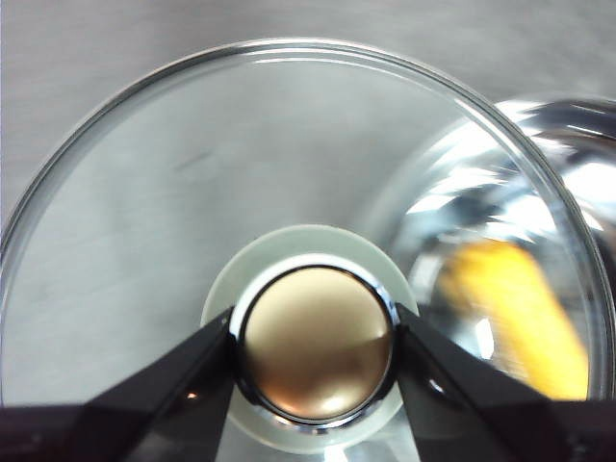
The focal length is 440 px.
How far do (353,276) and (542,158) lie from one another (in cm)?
11.4

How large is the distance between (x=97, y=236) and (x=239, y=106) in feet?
0.527

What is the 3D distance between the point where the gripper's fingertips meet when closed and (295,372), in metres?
0.028

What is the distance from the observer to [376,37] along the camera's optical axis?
403mm

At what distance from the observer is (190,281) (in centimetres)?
35.4

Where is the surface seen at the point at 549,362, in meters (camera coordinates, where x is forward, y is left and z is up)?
(0.224, -0.119, -0.067)

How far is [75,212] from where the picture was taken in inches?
14.16

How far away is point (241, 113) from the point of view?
15.06 inches

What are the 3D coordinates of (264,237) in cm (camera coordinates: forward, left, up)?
(12.6, 1.5, -0.2)

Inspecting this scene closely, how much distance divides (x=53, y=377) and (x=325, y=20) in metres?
0.377

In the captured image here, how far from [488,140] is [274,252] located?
0.132 metres

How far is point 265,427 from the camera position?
11.6 cm

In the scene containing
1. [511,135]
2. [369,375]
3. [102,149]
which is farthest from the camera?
[102,149]

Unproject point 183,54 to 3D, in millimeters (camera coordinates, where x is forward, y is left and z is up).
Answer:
(390, 117, 158)

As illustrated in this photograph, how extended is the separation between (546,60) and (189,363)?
0.438m

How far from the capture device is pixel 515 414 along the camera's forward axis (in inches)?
2.53

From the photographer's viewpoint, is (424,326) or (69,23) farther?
(69,23)

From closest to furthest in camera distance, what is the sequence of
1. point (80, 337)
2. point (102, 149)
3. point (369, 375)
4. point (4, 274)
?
point (369, 375) < point (4, 274) < point (80, 337) < point (102, 149)

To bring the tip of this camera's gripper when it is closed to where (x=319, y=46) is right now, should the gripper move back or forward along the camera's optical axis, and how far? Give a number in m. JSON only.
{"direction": "forward", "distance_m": 0.037}

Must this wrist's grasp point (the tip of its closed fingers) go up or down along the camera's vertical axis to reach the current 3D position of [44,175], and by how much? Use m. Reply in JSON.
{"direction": "up", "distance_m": 0.046}

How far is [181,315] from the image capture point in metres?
0.349

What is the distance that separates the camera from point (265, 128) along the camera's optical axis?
1.251 ft

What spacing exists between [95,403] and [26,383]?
32.7cm

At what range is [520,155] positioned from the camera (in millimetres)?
182

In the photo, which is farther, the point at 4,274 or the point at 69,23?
the point at 69,23

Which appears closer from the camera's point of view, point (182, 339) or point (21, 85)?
point (182, 339)

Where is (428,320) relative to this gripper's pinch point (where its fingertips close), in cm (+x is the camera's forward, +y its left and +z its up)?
(12.6, -6.7, -2.6)
